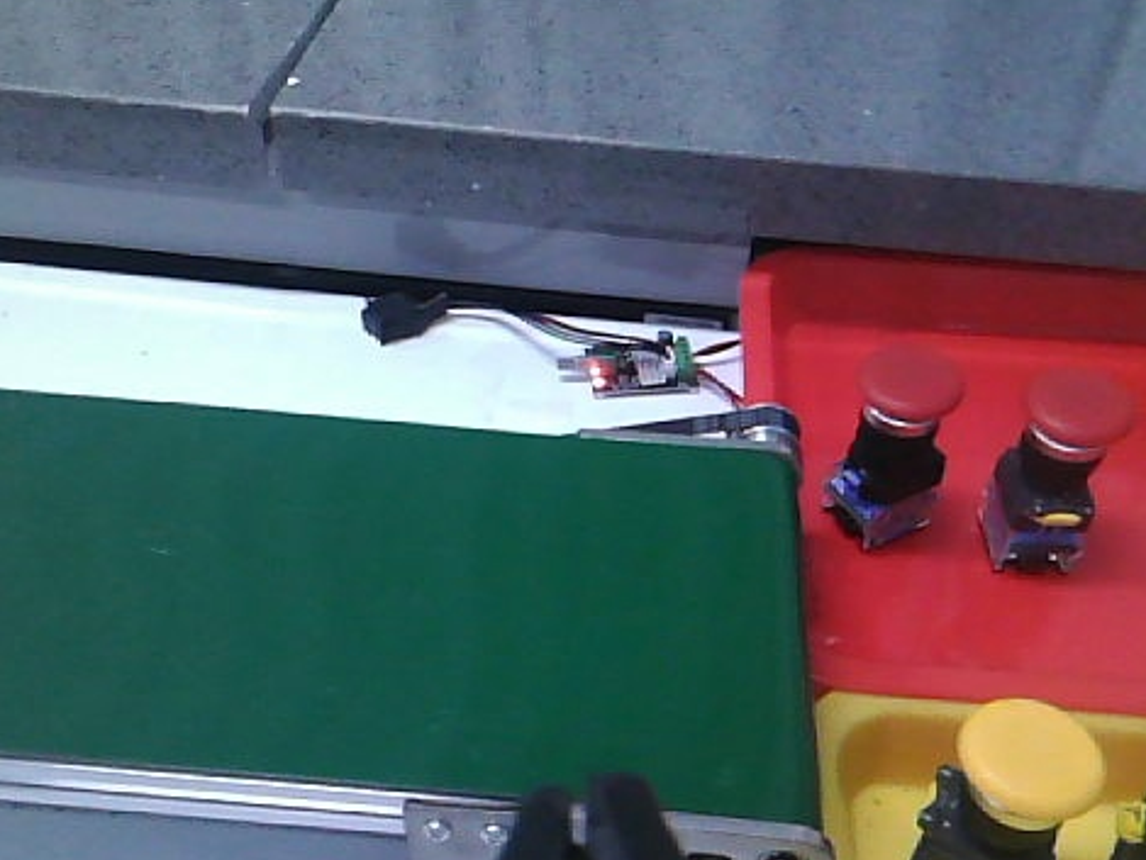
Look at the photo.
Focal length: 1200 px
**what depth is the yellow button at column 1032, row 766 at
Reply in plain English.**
Along the camera's viewing axis, the yellow button at column 1032, row 766 is 318 mm out.

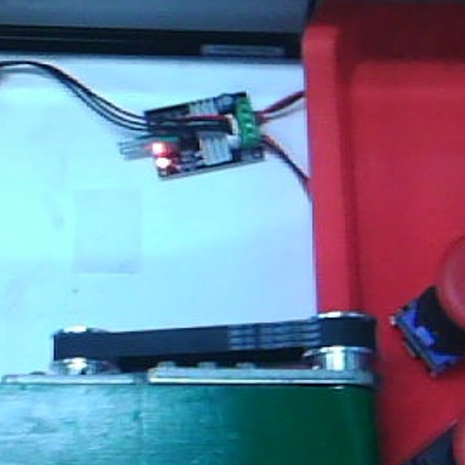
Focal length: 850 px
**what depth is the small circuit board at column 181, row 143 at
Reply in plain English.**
Along the camera's viewing axis, the small circuit board at column 181, row 143 is 388 mm out.

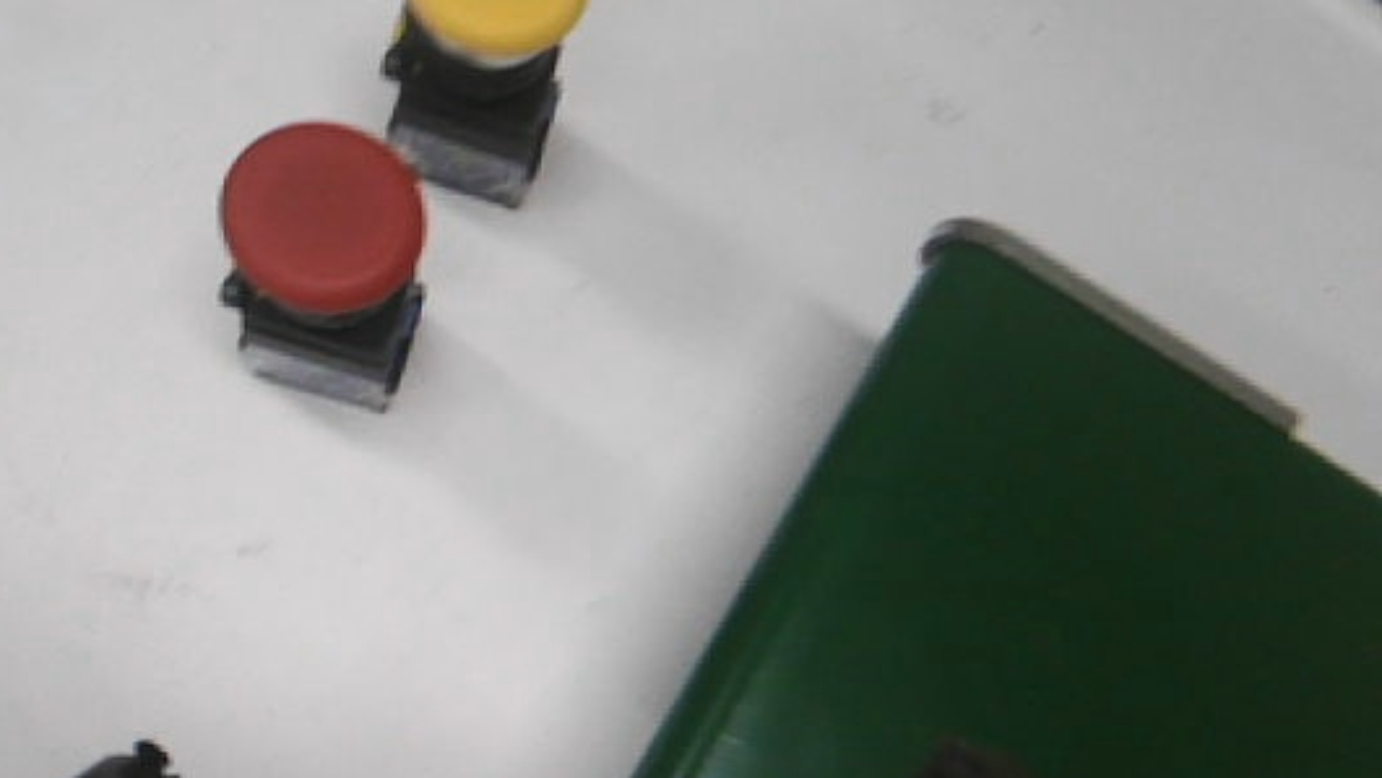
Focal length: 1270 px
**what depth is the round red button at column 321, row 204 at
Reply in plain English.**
Along the camera's viewing axis, the round red button at column 321, row 204 is 239 mm out.

